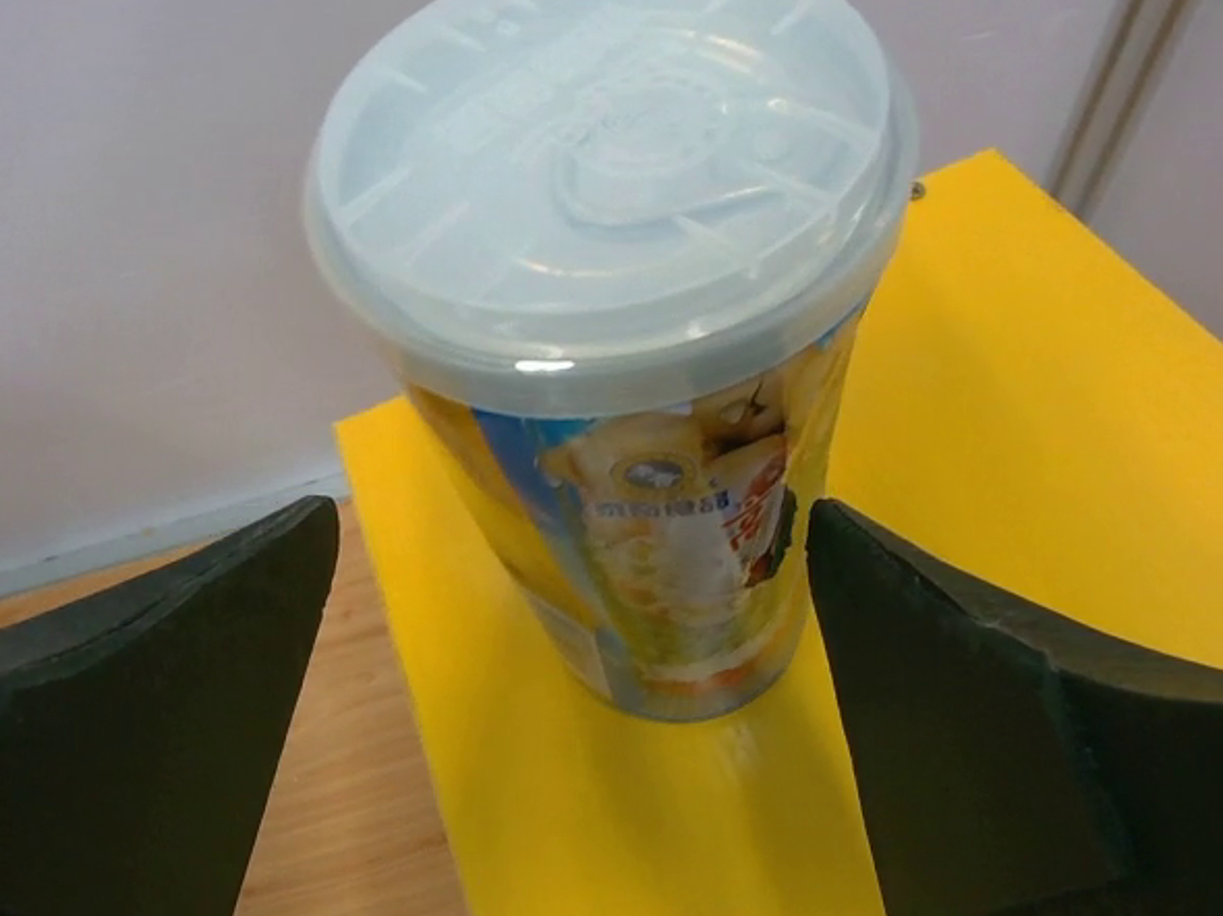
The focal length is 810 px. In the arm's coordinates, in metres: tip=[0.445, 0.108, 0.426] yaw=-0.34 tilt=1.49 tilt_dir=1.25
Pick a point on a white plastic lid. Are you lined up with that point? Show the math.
White plastic lid: at (606, 183)
Spot straight below the gripper: (568, 521)
Error right in the picture ≈ 0.019 m
Error up in the picture ≈ -0.007 m (measured parallel to the ground, though from here the point appears above the landing spot)
Picture right, in the arm's axes = (cos(yaw), sin(yaw)) = (cos(-0.34), sin(-0.34)) = (0.943, -0.333)
Picture up, in the arm's axes = (-sin(yaw), cos(yaw)) = (0.333, 0.943)
Move = error right · picture right + error up · picture up = 0.019 · (0.943, -0.333) + (-0.007) · (0.333, 0.943) = (0.016, -0.013) m
Goal = tip + move = (0.445, 0.108) + (0.016, -0.013) = (0.461, 0.095) m
Length of the move = √(0.016² + (-0.013)²) = 0.021 m
Lined up (within 0.02 m)? 0.021 ≥ 0.02, so no
